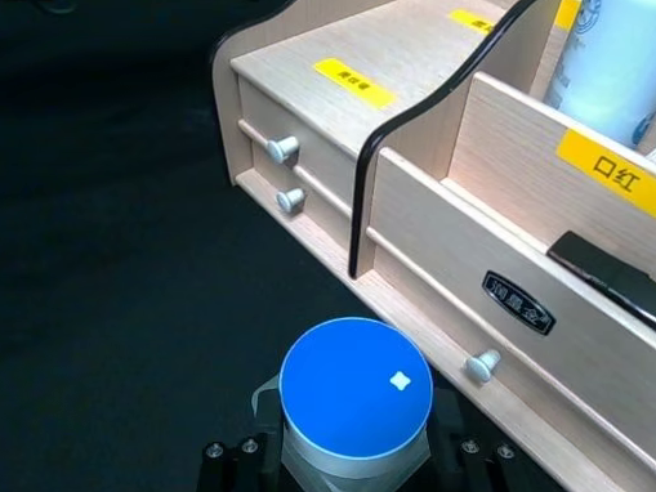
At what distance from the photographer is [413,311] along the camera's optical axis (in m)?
0.255

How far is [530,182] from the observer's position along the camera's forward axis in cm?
22.4

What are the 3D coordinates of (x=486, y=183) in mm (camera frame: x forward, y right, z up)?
(245, 77, 30)

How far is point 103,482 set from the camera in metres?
0.208

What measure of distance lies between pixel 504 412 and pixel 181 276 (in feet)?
0.579

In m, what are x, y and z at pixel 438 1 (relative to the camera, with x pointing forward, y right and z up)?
(0.320, 0.070, 0.155)

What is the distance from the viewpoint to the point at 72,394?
0.763ft

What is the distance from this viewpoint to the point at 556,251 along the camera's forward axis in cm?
20.7

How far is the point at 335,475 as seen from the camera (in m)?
0.172

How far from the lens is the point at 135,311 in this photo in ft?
0.862

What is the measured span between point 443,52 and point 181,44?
264 millimetres

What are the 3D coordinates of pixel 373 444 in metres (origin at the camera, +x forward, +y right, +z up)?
(0.168, 0.015, -0.066)

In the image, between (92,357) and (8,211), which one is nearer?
(92,357)

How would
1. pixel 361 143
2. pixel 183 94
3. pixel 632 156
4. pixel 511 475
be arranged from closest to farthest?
pixel 511 475
pixel 632 156
pixel 361 143
pixel 183 94

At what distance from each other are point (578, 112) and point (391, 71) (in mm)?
97

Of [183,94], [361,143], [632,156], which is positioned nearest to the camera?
[632,156]

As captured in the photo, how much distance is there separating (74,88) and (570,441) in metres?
0.408

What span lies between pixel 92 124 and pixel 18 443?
0.232 meters

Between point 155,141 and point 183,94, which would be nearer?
point 155,141

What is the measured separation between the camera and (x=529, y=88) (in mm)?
266

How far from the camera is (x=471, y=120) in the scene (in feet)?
0.768

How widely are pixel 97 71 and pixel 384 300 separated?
12.38 inches

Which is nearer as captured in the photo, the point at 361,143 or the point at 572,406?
the point at 572,406
